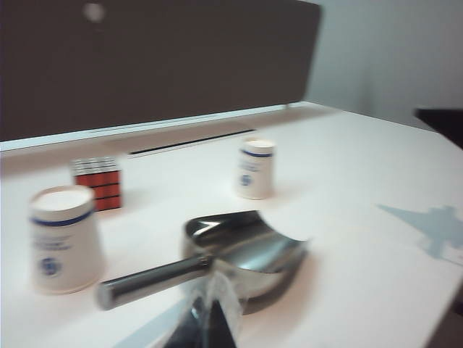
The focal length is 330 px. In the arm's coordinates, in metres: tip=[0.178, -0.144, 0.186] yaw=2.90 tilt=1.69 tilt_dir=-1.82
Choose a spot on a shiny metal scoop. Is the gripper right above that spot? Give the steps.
Shiny metal scoop: at (239, 254)
Spot straight below the gripper: below the image
Gap right in the image ≈ 0.014 m
Gap up in the image ≈ 0.245 m
Image right, in the arm's axes = (cos(yaw), sin(yaw)) = (cos(2.90), sin(2.90)) = (-0.971, 0.239)
Image up, in the arm's axes = (-sin(yaw), cos(yaw)) = (-0.239, -0.971)
Move = gap right · image right + gap up · image up = 0.014 · (-0.971, 0.239) + 0.245 · (-0.239, -0.971) = (-0.072, -0.235) m
New position = tip + move = (0.178, -0.144) + (-0.072, -0.235) = (0.106, -0.379) m
Length of the move = √((-0.072)² + (-0.235)²) = 0.246 m
Lined up (within 0.02 m)? 0.246 ≥ 0.02, so no
